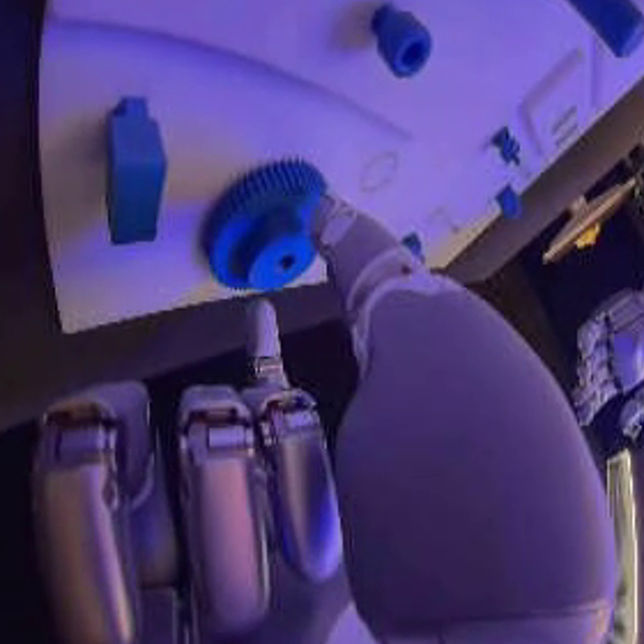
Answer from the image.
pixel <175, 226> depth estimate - 11.7cm.
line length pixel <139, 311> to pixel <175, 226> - 5.4cm.
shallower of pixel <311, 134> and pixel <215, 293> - Pixel <311, 134>.
